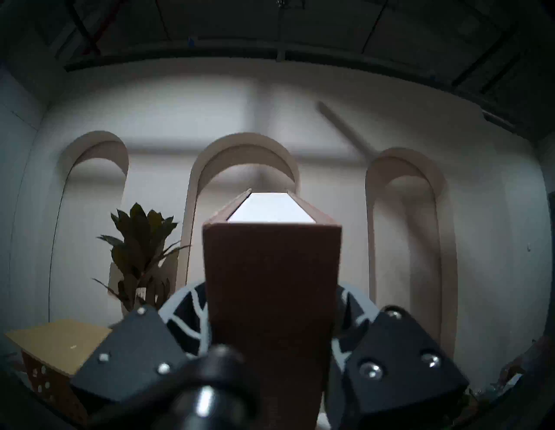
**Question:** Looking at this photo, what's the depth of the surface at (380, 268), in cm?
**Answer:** 161.4 cm

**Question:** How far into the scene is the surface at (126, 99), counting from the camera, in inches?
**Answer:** 63.1 in

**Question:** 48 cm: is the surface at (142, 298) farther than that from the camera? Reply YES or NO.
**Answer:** YES

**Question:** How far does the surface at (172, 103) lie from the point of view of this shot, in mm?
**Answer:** 1615 mm

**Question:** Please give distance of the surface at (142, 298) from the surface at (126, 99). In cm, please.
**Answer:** 163.1 cm

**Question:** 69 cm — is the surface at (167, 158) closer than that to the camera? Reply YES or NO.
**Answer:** NO

